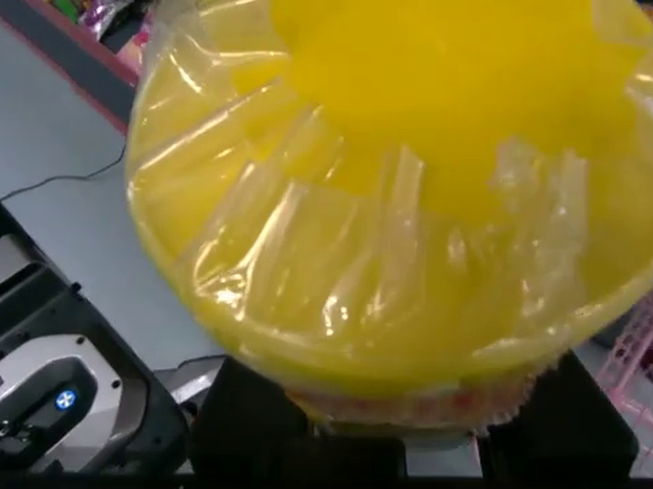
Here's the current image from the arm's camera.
is the spot at 8,404 nearer to camera compared to the spot at 36,133
Answer: Yes.
is the spot at 27,113 nearer to camera compared to the spot at 55,370
Answer: No.
is the spot at 45,131 nearer to camera compared to the spot at 120,46
Answer: No.
I need the actual distance from the spot at 19,82 to the spot at 8,404, not the on-screen one.
Answer: 5.9ft.
Report the depth value at the spot at 19,82.
Answer: 5.8ft.
what is distance between the spot at 27,113 and the spot at 36,133
Answer: 0.4ft.
